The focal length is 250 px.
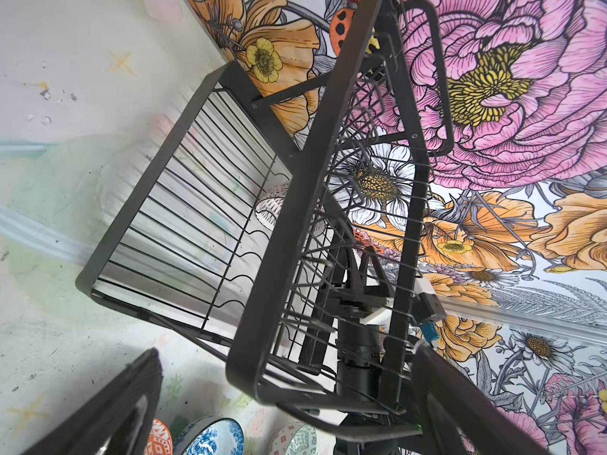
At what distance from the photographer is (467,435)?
76mm

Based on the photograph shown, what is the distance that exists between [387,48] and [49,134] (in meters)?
0.312

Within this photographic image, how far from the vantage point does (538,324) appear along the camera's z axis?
2.473ft

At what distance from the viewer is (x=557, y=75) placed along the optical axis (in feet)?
0.923

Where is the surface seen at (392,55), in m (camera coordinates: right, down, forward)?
(0.080, -0.146, 0.233)

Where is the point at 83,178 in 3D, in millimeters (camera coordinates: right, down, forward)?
(-216, -45, 236)

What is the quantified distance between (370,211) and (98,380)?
0.540 meters

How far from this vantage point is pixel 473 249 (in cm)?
59.3

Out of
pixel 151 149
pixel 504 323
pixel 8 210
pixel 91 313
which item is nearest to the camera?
pixel 8 210

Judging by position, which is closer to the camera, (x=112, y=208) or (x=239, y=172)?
(x=112, y=208)

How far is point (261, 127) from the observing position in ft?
1.243

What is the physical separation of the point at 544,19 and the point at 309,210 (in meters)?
0.310

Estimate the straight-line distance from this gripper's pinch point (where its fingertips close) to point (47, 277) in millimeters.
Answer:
258

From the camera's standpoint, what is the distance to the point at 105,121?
0.811 feet

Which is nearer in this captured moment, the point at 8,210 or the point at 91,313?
the point at 8,210

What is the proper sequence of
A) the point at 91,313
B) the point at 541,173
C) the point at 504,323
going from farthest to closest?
the point at 504,323 → the point at 541,173 → the point at 91,313

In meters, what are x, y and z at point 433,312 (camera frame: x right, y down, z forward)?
(0.138, 0.085, 0.287)

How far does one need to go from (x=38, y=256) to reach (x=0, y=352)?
75 mm

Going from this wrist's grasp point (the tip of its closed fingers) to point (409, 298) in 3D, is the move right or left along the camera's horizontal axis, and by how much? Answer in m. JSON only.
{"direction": "right", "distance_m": 0.116}

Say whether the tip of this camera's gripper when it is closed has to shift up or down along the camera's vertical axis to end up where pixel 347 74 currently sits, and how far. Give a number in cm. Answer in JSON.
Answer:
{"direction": "up", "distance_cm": 13.6}

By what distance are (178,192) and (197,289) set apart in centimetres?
12.6

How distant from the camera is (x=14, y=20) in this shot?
7.52 inches

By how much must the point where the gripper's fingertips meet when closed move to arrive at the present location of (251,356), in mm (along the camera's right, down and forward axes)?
(-14, -1, 6)

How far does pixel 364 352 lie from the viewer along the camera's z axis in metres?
0.336

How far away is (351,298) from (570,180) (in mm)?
348

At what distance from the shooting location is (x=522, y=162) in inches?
14.94
